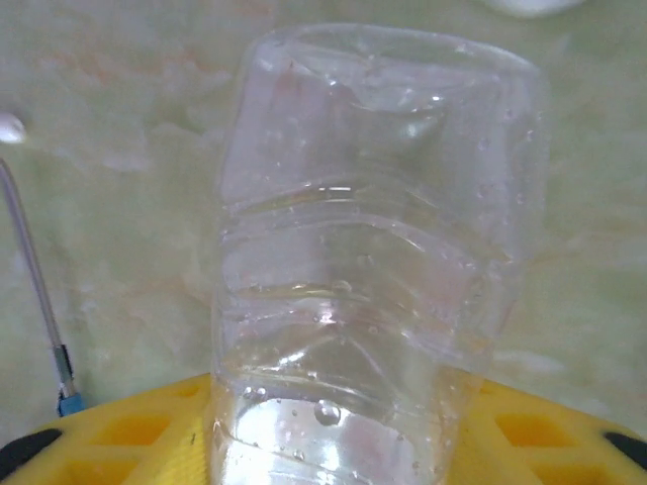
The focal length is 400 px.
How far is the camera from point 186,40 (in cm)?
17.1

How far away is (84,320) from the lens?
18.0 cm

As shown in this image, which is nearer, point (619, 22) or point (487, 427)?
point (487, 427)

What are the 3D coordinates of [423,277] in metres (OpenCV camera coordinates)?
(0.042, 0.015, 0.166)

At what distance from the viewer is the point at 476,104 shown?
0.163 metres

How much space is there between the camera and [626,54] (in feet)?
0.516

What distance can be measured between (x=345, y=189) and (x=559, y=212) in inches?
3.49

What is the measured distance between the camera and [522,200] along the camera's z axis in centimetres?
16.3

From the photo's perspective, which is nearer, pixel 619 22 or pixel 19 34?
pixel 619 22

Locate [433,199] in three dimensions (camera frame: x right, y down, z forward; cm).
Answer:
(4.6, -1.8, 16.5)

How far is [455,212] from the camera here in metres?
0.165

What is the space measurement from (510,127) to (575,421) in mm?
129

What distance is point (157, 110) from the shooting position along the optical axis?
0.570 ft

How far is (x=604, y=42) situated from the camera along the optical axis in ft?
0.517

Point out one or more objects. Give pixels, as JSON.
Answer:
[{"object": "clear bottle", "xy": [363, 253]}]

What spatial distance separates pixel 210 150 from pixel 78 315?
0.320ft

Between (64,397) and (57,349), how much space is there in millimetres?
22

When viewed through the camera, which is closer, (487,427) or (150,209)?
(487,427)
